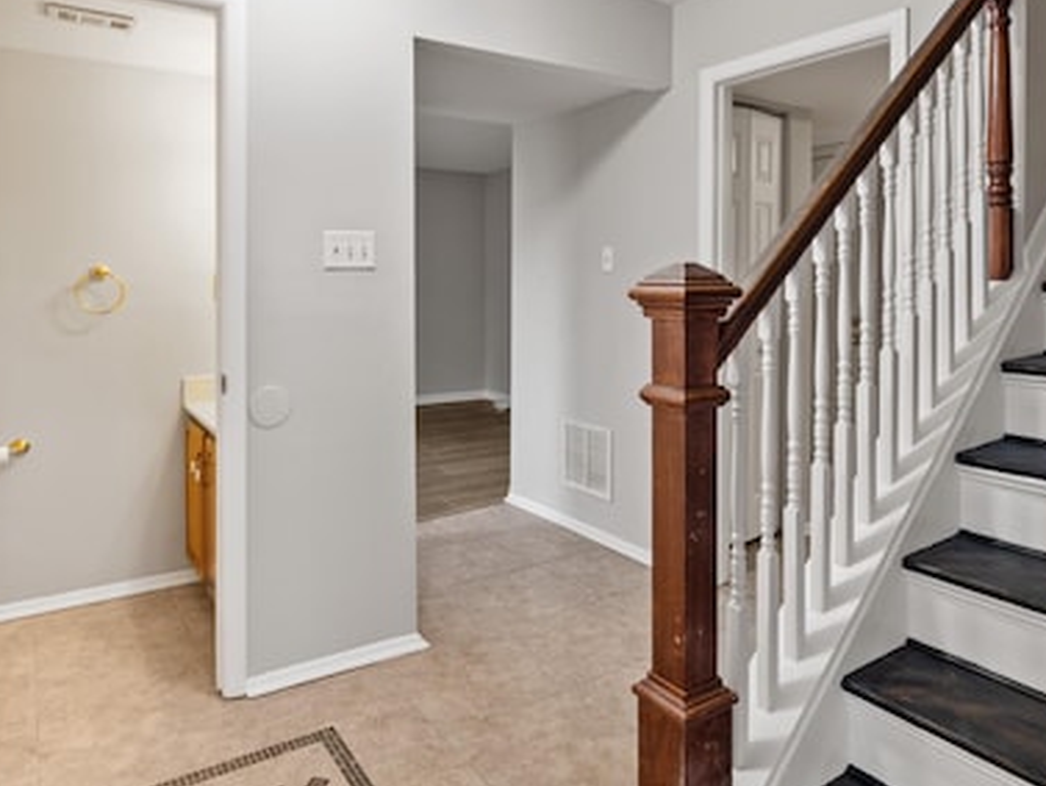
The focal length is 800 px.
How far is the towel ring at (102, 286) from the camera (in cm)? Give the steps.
Edges: (82, 272), (121, 310)
Actual span: about 21.2 cm
Span in pixels = sqrt((121 - 82)^2 + (310 - 272)^2) = 54 px
Depth = focal length * actual span / span in pixels = 800 * 21.2 / 54 = 314.1 cm
